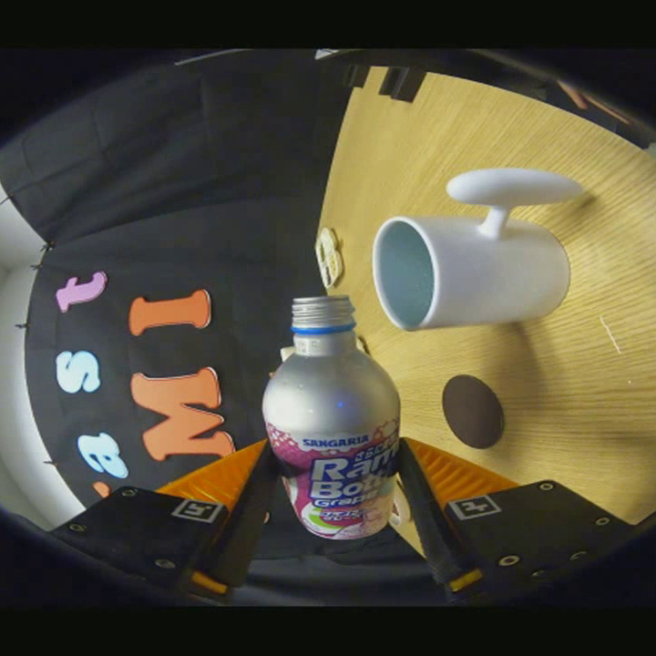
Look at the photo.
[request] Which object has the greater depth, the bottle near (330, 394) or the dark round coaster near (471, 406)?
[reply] Probably the dark round coaster.
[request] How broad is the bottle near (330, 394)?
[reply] Probably around 5.4 centimeters.
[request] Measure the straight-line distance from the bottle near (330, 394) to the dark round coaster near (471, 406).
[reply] 18.5 centimeters or so.
